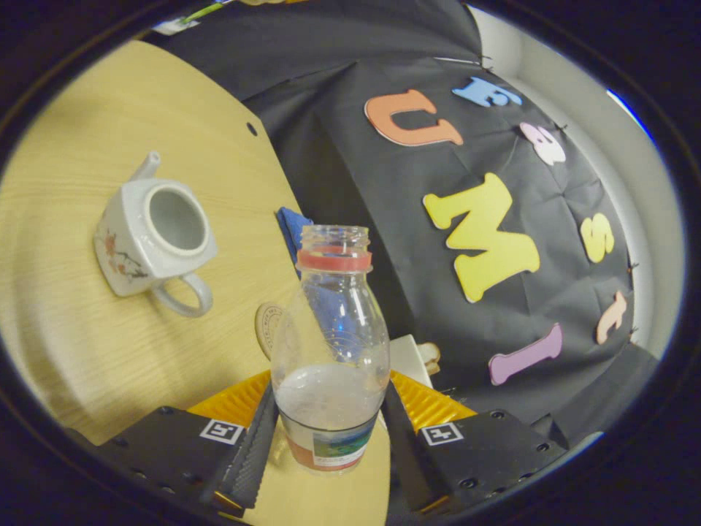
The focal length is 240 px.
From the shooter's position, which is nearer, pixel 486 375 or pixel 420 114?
pixel 486 375

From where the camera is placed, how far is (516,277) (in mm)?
590

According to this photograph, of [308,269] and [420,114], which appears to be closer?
[308,269]

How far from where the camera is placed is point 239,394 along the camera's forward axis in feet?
0.296

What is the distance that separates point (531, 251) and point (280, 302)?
2.449 feet

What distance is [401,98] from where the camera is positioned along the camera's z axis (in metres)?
0.705

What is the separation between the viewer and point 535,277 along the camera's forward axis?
57.8cm

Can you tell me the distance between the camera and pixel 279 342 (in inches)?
3.94

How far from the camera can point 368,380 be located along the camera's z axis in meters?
0.093

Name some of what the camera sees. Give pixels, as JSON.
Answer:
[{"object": "counter", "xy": [85, 351]}]

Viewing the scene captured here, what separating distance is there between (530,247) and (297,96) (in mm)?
1102

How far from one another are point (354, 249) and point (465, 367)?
0.702m

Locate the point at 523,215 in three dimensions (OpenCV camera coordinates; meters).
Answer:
(0.575, -0.181, 0.608)

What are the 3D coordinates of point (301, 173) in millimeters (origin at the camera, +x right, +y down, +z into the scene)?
(-157, -335, 712)

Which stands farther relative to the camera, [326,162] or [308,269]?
[326,162]

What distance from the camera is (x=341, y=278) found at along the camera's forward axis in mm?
99

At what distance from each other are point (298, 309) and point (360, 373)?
4.3 cm

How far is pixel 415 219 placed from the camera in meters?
0.648
